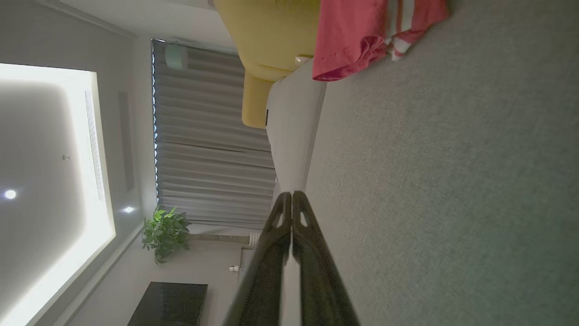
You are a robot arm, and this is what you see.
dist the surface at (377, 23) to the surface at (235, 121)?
Approx. 150.9 in.
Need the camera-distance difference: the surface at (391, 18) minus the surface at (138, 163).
Approx. -141.4 in.
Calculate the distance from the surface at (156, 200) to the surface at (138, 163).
Approx. 28.7 in.
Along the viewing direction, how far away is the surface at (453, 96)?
Approx. 5.3 in.
